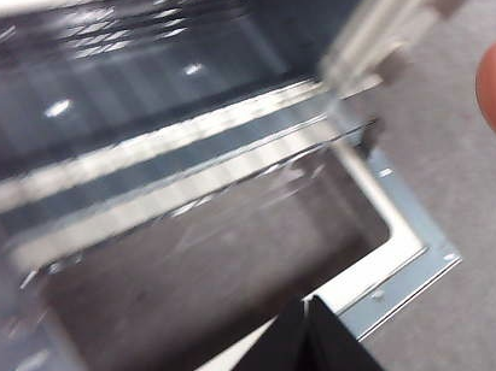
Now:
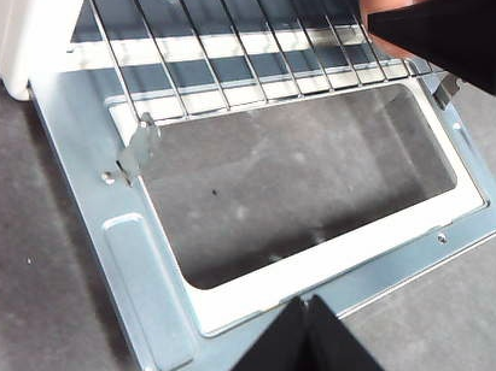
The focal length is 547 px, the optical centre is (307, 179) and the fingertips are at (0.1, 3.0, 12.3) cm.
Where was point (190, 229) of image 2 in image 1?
[117, 343]
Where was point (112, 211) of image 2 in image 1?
[18, 360]
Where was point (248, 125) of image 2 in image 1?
[172, 220]
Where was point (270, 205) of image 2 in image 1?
[202, 295]
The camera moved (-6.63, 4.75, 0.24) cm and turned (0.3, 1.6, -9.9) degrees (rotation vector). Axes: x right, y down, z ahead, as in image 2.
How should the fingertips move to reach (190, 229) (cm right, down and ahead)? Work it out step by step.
Same point in image 1: (117, 343)
Lens distortion: small
Corrected for the turn = (117, 343) rotated by (-0.3, -1.6, 9.9) degrees = (73, 311)
Shift in x = 73 - 190 = -117 px
Pixels from centre = 73 - 307 = -234 px
Depth = (focal length * move right - pixels from centre * move ahead) / shift = (547 * (-6.63) - (-234) * 0.24) / (-117) = (-3626.61 - (-56.16)) / (-117) = -3570.45 / (-117) = 30.5 cm
Right of the camera = (x - centre x) * depth / focal length = (190 - 307) * 30.5 / 547 = -6.5 cm
Down from the camera = (y - centre y) * depth / focal length = (229 - 179) * 30.5 / 547 = 2.8 cm
From the fingertips = (right, down, depth) - fingertips = (-6.5, 2.8, 30.5) - (0.1, 3.0, 12.3) = (-6.6, -0.2, 18.2) cm
Between the fingers? no
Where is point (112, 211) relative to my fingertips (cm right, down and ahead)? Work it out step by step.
Same point in image 1: (18, 360)
Lens distortion: small
Corrected for the turn = (18, 360) rotated by (-0.3, -1.6, 9.9) degrees = (-30, 311)
Shift in x = -30 - 112 = -142 px
Pixels from centre = -30 - 307 = -337 px
Depth = (focal length * move right - pixels from centre * move ahead) / shift = (547 * (-6.63) - (-337) * 0.24) / (-142) = (-3626.61 - (-80.88)) / (-142) = -3545.73 / (-142) = 25.0 cm
Right of the camera = (x - centre x) * depth / focal length = (112 - 307) * 25.0 / 547 = -8.9 cm
Down from the camera = (y - centre y) * depth / focal length = (211 - 179) * 25.0 / 547 = 1.5 cm
From the fingertips = (right, down, depth) - fingertips = (-8.9, 1.5, 25.0) - (0.1, 3.0, 12.3) = (-9.0, -1.5, 12.7) cm
Between the fingers? no
